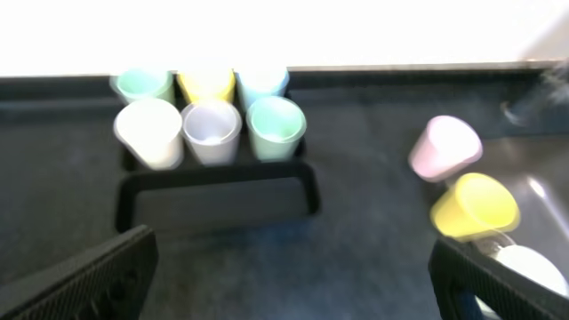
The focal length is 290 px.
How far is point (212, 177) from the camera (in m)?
0.41
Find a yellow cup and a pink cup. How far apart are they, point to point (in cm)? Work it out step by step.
Yellow cup: pixel (475, 204), depth ≈ 39.8 cm
Pink cup: pixel (447, 149), depth ≈ 42.2 cm
Gap in the image plane ≈ 8.0 cm
Depth gap = 42.2 − 39.8 = 2.4 cm
Total distance = √(gap in the image plane² + depth gap²) = √(8.0² + 2.4²) = 8.4 cm
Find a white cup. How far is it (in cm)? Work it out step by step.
Location: (148, 119)
Edge pixels: (148, 100), (148, 166)
Apparent span = 166 − 100 = 66 px
Physical span ≈ 9.0 cm
Distance = focal length × physical span / apparent span = 290 × 9.0 / 66 = 39.5 cm
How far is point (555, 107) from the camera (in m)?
0.65
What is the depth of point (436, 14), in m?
0.46
